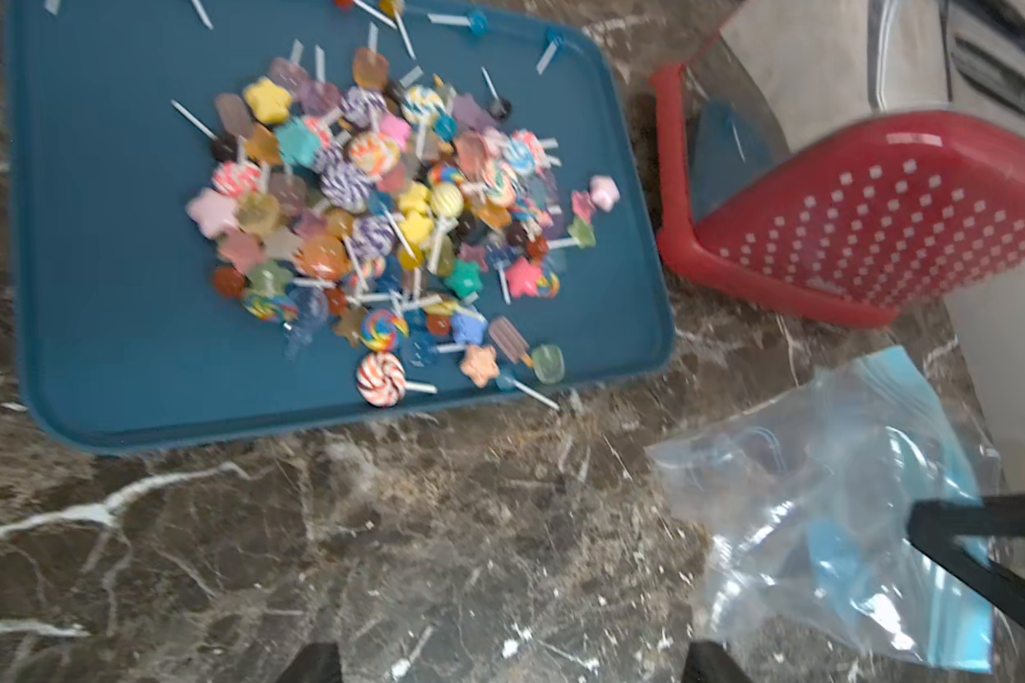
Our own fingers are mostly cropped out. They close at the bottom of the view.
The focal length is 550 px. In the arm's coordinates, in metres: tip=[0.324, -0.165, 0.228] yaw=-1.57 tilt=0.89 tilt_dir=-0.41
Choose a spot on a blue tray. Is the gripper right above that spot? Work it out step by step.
Blue tray: at (149, 366)
Going straight down, the gripper lands at: (325, 597)
Offset right in the picture ≈ -0.092 m
Offset up in the picture ≈ 0.099 m
Picture right, in the arm's axes = (cos(yaw), sin(yaw)) = (cos(-1.57), sin(-1.57)) = (0.001, -1.000)
Picture up, in the arm's axes = (-sin(yaw), cos(yaw)) = (1.000, 0.001)
Move = offset right × picture right + offset up × picture up = -0.092 × (0.001, -1.000) + 0.099 × (1.000, 0.001) = (0.099, 0.092) m
New position = tip + move = (0.324, -0.165) + (0.099, 0.092) = (0.423, -0.073) m
Length of the move = √(0.099² + 0.092²) = 0.135 m
Lined up (within 0.02 m)? 0.135 ≥ 0.02, so no
